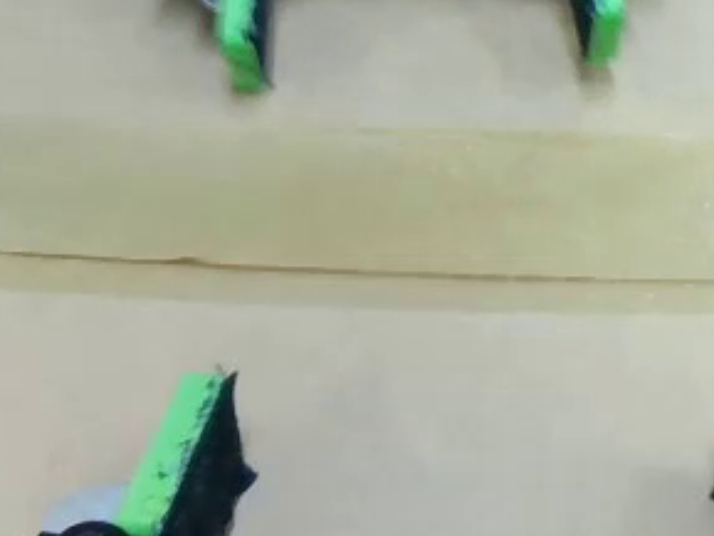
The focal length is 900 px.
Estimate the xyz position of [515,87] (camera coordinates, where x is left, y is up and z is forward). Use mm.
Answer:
(-40, 46, 225)

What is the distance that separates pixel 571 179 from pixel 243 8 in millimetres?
93

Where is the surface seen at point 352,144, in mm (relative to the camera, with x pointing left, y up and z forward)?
(1, 29, 213)

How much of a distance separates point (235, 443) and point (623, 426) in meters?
0.066

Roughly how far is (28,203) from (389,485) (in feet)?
0.364

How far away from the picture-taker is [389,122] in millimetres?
218

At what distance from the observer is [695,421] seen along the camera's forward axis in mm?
150

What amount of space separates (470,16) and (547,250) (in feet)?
0.302

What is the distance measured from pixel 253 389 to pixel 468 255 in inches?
2.21

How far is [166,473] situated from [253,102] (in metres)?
0.132

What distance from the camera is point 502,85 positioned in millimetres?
226

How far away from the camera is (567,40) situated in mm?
238

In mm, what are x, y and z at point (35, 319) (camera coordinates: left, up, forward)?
(65, -11, 174)

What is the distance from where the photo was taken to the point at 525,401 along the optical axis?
0.155m

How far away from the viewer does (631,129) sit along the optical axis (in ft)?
0.695

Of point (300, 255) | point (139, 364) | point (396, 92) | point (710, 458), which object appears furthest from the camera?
point (396, 92)

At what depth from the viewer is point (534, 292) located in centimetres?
17.7

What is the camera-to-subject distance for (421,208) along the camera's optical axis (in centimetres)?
19.9

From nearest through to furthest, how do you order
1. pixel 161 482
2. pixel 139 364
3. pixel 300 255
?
pixel 161 482 → pixel 139 364 → pixel 300 255

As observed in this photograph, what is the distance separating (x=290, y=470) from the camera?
148mm

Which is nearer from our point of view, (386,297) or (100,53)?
(386,297)

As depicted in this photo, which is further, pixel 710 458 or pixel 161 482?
pixel 710 458

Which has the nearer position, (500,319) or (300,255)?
(500,319)
